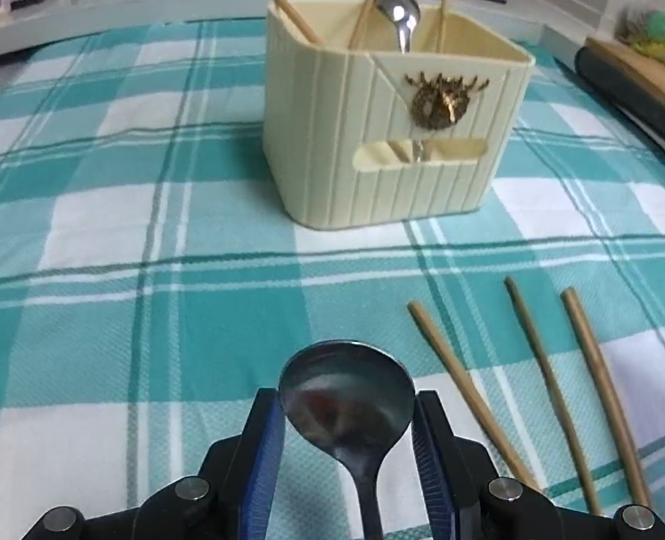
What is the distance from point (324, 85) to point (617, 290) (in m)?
0.247

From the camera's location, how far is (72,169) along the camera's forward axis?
0.318 metres

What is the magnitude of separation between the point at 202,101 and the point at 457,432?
1.202 feet

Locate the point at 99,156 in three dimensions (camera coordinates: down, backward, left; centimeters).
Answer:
(-9.5, -32.9, 19.2)

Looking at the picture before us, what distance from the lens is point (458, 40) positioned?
0.309m

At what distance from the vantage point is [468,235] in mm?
305

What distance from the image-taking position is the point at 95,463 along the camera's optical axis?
172 mm

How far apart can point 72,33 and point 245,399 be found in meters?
0.628

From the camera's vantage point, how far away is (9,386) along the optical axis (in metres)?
0.189

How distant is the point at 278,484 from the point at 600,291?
25.0 cm

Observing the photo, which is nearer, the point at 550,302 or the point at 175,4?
the point at 550,302

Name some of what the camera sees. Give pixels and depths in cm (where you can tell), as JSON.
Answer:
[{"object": "cream utensil holder", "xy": [393, 134], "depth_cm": 24.9}, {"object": "metal spoon", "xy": [349, 397]}]

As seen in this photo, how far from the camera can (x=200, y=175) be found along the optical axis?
12.58 inches

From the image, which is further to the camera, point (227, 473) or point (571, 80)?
point (571, 80)

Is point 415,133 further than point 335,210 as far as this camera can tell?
No

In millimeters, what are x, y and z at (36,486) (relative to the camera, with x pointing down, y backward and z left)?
(98, -158, 138)

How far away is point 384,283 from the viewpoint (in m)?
0.264

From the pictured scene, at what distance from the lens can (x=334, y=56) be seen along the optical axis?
206 mm
